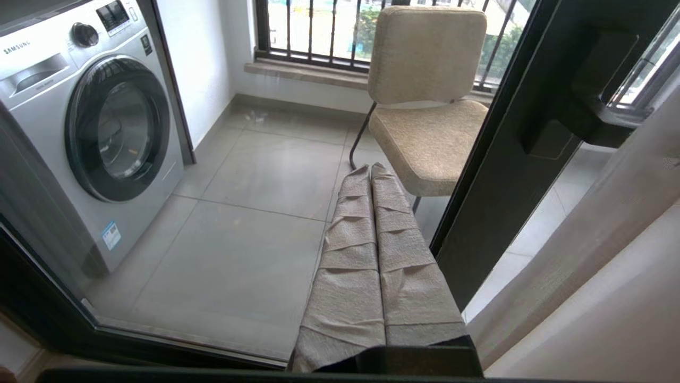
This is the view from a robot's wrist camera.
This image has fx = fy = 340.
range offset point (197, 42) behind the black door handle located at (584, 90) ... 124 cm.
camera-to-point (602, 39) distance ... 29 cm.
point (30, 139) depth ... 82 cm.
